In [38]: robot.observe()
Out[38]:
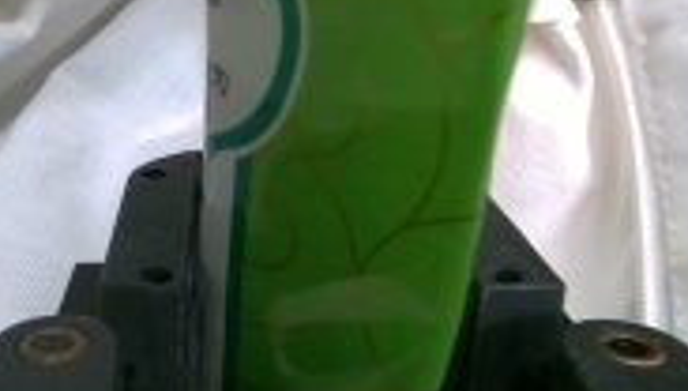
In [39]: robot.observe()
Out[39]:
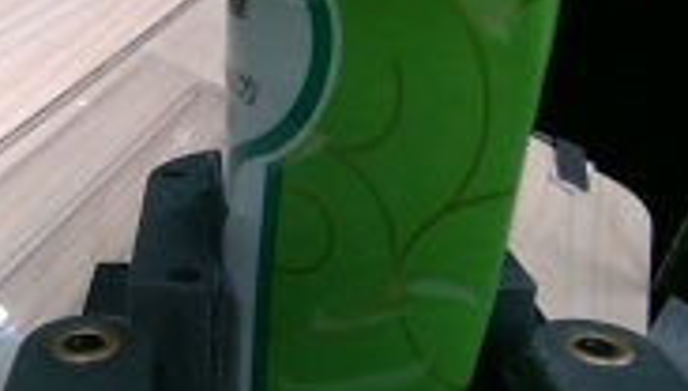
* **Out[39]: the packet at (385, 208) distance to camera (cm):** 7.0
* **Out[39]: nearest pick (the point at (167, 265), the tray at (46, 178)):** point at (167, 265)
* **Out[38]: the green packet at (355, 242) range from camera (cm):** 7.4
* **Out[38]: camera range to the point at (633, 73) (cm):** 18.9
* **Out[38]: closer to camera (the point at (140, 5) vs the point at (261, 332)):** point at (261, 332)
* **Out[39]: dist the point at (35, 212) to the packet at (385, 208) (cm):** 29.7
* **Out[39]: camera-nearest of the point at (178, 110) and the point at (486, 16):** point at (486, 16)
